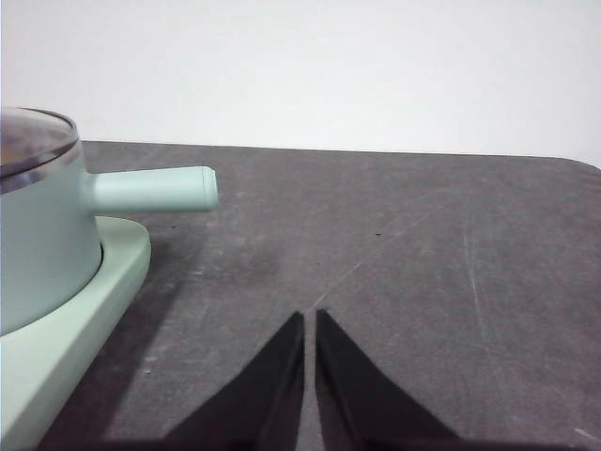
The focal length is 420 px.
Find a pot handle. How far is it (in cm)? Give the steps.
Pixel: (176, 188)
Endpoints: (150, 170), (151, 210)
Size in pixels = √((151 - 150)² + (210 - 170)²) = 40 px
True size ≈ 2.7 cm
Depth = focal length × true size / size in pixels = 420 × 2.7 / 40 = 28.4 cm
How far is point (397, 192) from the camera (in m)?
0.577
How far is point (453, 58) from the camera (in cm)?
65.6
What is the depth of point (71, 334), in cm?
24.0
